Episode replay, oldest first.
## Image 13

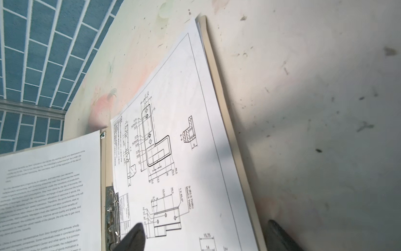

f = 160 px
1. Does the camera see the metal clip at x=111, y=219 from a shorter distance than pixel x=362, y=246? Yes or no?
No.
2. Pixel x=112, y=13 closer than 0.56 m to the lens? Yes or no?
Yes.
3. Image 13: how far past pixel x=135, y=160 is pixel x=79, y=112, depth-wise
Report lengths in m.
Approx. 0.299 m.
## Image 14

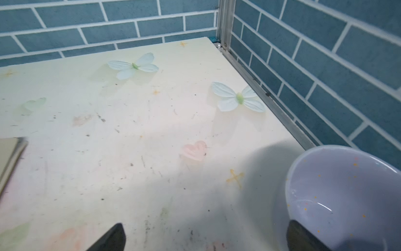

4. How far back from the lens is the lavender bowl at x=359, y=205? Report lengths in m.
Approx. 0.161 m.
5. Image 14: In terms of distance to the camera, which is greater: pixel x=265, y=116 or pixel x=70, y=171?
Pixel x=265, y=116.
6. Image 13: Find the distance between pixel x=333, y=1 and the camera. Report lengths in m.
Approx. 0.092 m.
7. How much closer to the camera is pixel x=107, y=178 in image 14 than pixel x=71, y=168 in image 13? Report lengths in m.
0.058 m.
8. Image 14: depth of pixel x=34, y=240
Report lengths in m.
Approx. 0.165 m.
